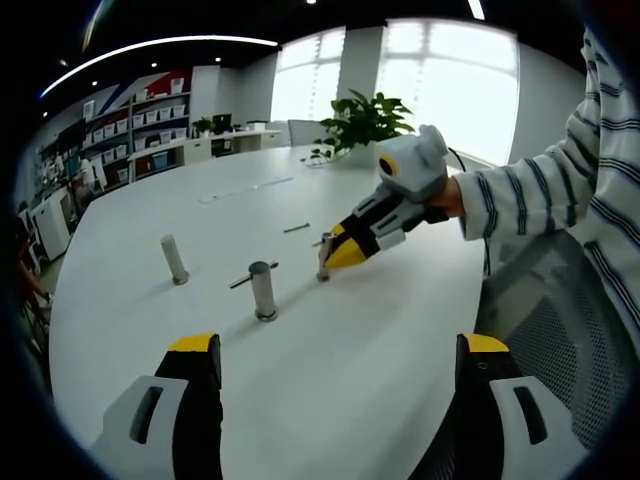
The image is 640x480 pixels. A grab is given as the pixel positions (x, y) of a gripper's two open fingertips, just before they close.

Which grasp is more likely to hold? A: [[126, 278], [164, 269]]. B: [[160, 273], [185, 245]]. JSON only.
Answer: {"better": "B", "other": "misses"}

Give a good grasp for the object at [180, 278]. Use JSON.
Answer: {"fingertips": [[160, 264], [187, 252]]}

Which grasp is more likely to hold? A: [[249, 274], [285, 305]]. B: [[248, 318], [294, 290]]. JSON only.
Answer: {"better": "A", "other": "slips"}

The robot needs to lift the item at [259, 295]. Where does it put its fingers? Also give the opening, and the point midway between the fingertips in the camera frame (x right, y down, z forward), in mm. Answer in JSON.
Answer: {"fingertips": [[219, 321], [286, 276]], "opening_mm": 86, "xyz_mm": [-77, 50, 190]}

